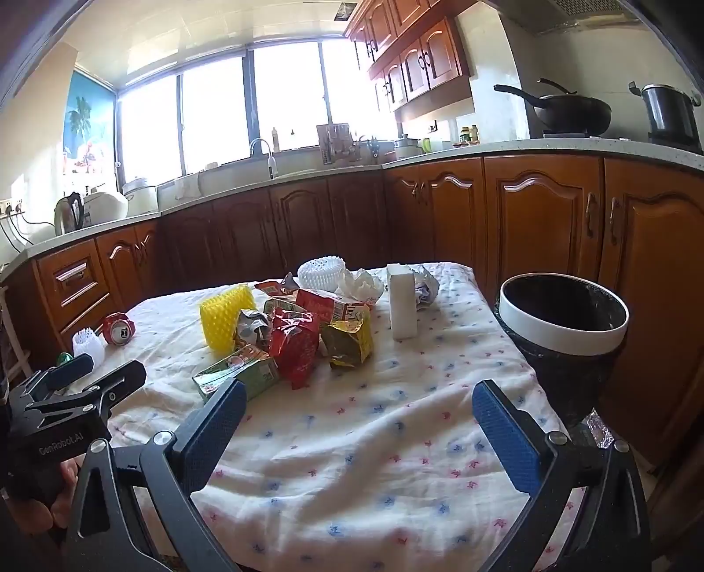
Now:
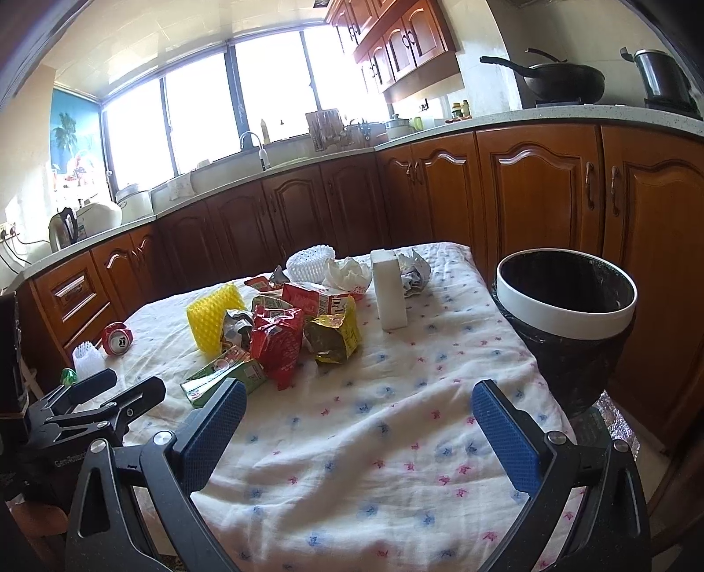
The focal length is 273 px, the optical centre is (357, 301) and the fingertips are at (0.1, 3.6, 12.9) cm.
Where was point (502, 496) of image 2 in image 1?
[509, 488]
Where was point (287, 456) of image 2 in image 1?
[305, 450]
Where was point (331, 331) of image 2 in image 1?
[347, 336]
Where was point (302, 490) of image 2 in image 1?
[323, 482]
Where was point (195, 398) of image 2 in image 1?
[209, 392]
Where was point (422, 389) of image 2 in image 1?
[433, 393]
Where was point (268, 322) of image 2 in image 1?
[287, 323]
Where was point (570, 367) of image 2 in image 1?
[566, 380]
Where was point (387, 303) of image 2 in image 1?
[400, 314]
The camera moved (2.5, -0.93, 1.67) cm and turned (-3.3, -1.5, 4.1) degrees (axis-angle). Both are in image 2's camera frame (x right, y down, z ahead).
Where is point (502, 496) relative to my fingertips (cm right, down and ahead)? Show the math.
In image 1: (509, 488)
Lens distortion: too large to triangulate
Depth ≈ 11.7 cm
Right of the camera ≈ 8.9 cm
Down from the camera ≈ 12.0 cm
Offset = (right, down, depth) - fingertips = (8.9, 12.0, 11.7) - (0.1, 3.6, 12.9) = (8.8, 8.4, -1.2) cm
Between the fingers? no
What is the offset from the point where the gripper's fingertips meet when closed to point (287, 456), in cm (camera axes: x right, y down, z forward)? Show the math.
In image 1: (305, 450)
Lens distortion: too large to triangulate
Depth ≈ 17.0 cm
Right of the camera ≈ -5.1 cm
Down from the camera ≈ 11.3 cm
Offset = (right, down, depth) - fingertips = (-5.1, 11.3, 17.0) - (0.1, 3.6, 12.9) = (-5.2, 7.7, 4.1) cm
Between the fingers? no
